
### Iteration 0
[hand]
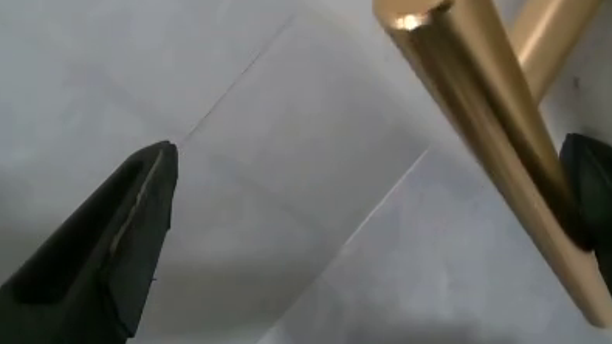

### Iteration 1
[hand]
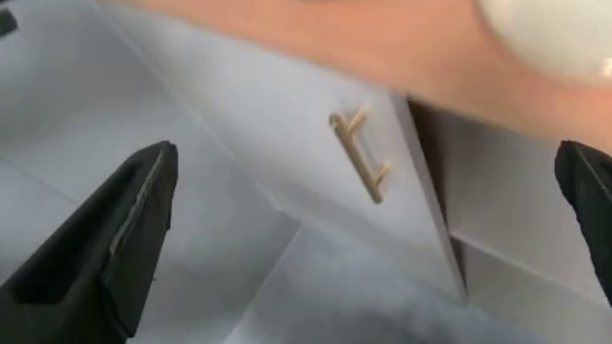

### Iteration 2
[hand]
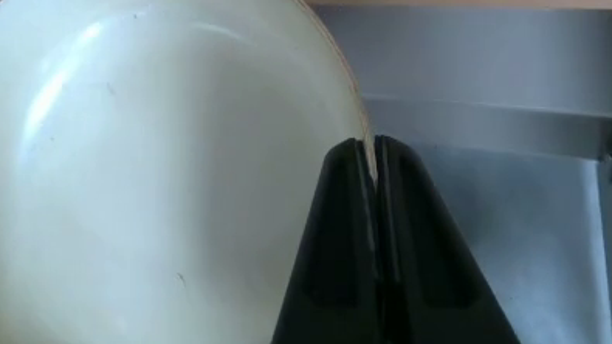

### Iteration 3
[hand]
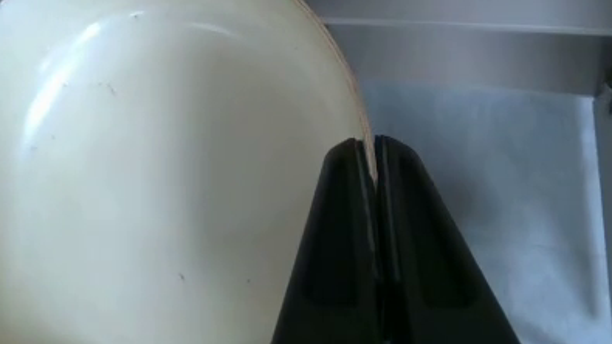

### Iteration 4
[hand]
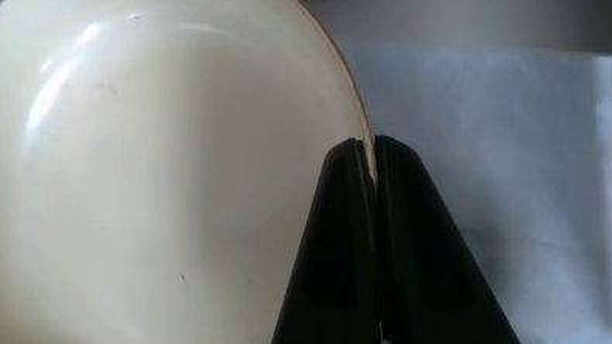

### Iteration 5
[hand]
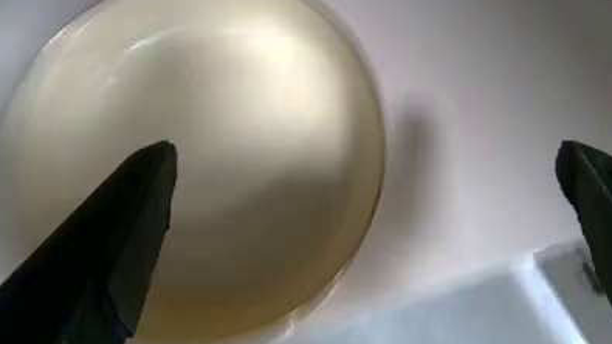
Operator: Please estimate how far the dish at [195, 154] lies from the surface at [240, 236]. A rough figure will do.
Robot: ~3 centimetres
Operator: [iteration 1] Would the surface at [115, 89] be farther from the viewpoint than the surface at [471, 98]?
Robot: yes
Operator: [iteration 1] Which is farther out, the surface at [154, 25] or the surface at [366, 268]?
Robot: the surface at [366, 268]
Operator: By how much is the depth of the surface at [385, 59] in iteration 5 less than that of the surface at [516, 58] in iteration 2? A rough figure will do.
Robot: 32 centimetres
